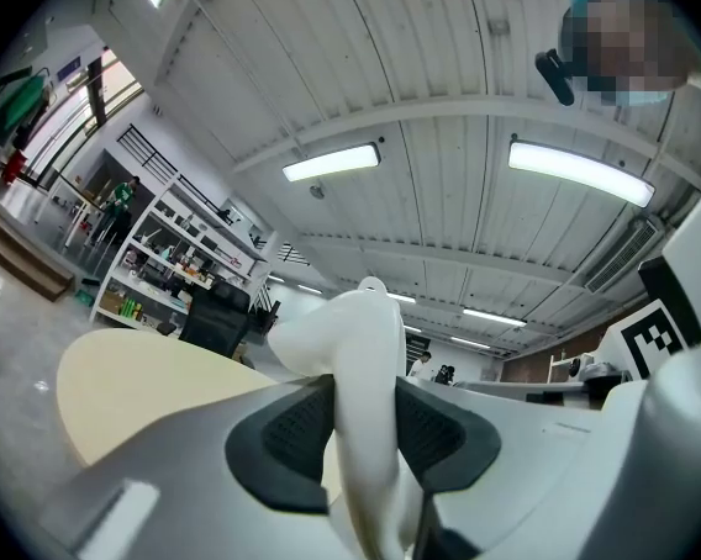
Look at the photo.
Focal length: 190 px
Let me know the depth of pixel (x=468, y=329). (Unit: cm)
478.1cm

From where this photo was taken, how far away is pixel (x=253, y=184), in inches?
112.5in

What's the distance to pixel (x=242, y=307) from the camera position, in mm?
1387mm

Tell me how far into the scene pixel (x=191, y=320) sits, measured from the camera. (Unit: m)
1.105m

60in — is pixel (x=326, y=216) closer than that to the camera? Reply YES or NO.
NO

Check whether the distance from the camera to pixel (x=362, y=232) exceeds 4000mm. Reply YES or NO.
NO

